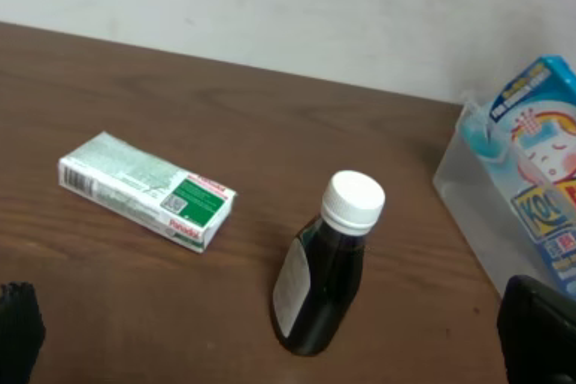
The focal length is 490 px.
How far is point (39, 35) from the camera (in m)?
0.566
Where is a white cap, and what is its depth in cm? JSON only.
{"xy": [352, 200], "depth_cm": 24.3}
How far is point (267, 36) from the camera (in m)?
0.608
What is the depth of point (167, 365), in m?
0.264
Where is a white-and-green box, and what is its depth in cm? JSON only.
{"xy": [173, 200], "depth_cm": 33.5}
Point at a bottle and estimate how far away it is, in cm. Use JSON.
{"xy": [320, 275], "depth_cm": 26.1}
